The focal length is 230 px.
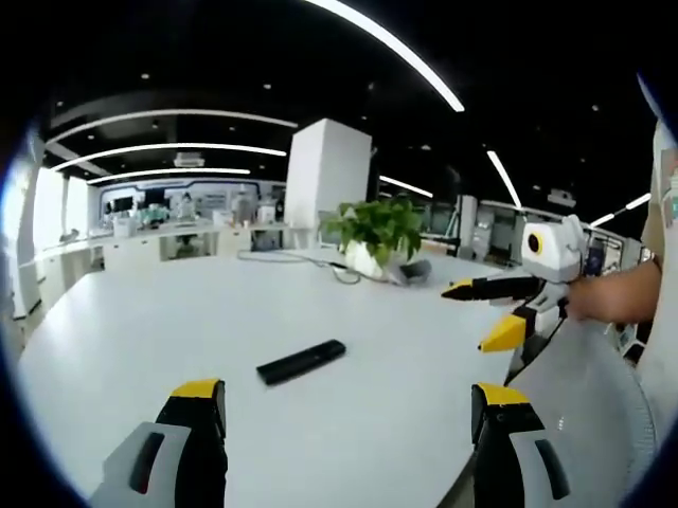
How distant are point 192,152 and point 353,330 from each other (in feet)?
18.29

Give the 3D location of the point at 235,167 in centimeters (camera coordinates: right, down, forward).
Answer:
(-275.0, -250.8, 438.4)

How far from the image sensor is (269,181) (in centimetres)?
480.4

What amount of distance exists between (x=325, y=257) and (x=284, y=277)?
398 millimetres

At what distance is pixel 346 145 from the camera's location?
298.6 centimetres

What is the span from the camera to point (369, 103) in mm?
2543

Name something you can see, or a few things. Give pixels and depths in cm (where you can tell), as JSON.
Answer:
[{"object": "white table", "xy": [159, 328]}, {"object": "white pillar", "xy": [326, 170], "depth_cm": 293.2}, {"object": "slim black remote control", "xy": [302, 362], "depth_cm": 31.0}, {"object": "potted green plant", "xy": [375, 233], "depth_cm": 74.6}, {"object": "cable", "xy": [318, 264]}]

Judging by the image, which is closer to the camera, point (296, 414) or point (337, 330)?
point (296, 414)

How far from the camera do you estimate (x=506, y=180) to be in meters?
3.62

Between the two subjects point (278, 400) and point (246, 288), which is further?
point (246, 288)

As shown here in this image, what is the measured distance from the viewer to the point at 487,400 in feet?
0.25

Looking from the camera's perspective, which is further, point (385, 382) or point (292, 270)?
point (292, 270)

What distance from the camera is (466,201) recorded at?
4936 mm

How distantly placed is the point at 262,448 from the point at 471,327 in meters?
0.50

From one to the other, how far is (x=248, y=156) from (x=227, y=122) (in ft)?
5.06

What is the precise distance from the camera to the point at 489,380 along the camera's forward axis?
289mm

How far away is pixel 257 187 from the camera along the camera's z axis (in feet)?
15.45

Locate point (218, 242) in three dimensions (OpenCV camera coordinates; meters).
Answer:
(-1.651, -0.379, 2.423)
